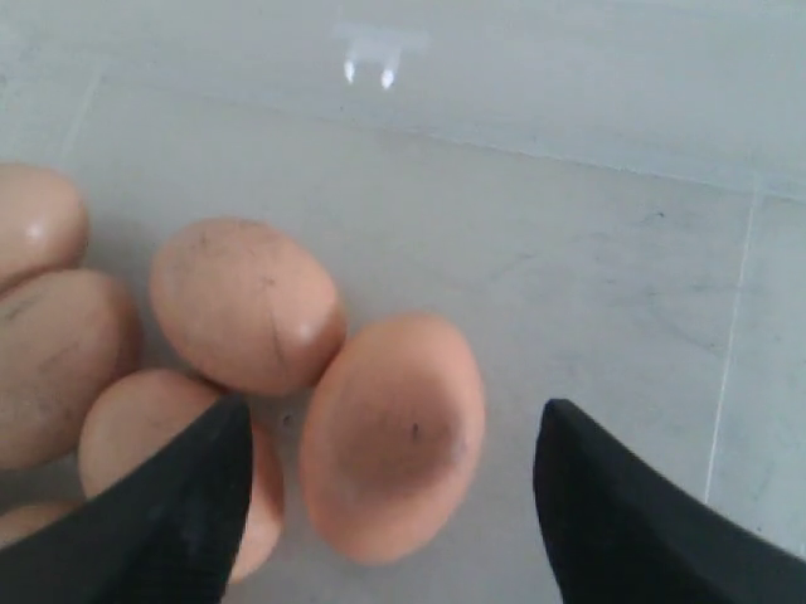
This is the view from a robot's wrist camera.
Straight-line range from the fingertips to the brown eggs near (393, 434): 1.2 centimeters.
